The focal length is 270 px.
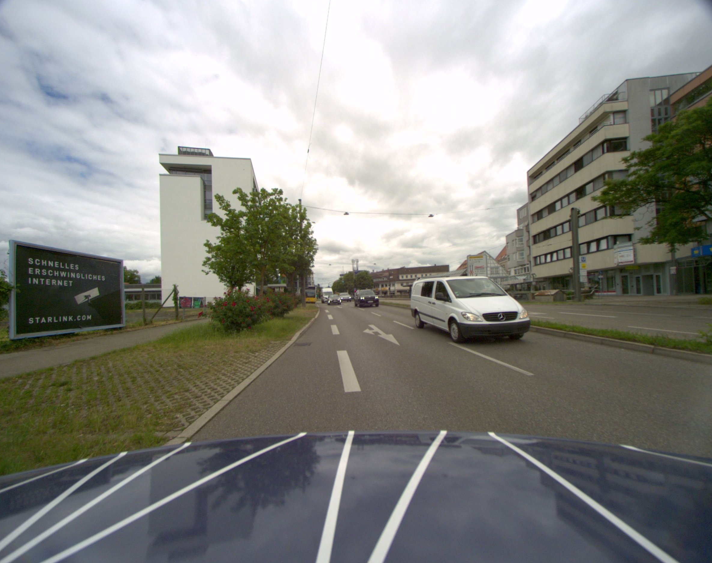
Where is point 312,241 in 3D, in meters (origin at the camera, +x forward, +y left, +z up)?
(25.24, 4.05, 3.59)

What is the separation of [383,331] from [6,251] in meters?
11.8

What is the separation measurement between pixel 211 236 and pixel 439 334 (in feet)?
142

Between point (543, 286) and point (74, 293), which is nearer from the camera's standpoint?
point (74, 293)

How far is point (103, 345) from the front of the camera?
8.96m

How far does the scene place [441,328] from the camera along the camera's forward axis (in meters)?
8.30

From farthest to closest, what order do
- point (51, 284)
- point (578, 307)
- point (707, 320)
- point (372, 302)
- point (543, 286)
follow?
point (543, 286), point (372, 302), point (578, 307), point (707, 320), point (51, 284)

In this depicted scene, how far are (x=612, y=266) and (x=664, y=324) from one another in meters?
28.1

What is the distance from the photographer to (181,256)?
42.2 meters

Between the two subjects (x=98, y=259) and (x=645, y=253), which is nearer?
(x=98, y=259)

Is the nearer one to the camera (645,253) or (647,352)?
(647,352)

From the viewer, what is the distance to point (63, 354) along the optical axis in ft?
24.9

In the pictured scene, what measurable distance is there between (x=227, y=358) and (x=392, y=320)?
9.51 metres

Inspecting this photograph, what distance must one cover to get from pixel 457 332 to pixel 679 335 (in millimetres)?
7271

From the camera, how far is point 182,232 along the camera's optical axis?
4331 centimetres

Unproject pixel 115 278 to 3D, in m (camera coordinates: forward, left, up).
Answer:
(11.03, 9.89, 0.10)

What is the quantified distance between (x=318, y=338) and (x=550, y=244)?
48.4 meters

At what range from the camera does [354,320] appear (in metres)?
15.7

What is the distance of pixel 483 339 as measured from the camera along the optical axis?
27.8ft

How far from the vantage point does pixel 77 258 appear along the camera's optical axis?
31.2 ft

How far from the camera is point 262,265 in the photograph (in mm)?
12538

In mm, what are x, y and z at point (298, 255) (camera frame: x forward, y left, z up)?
(22754, 4839, 2076)

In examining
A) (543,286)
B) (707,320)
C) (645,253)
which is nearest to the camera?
(707,320)
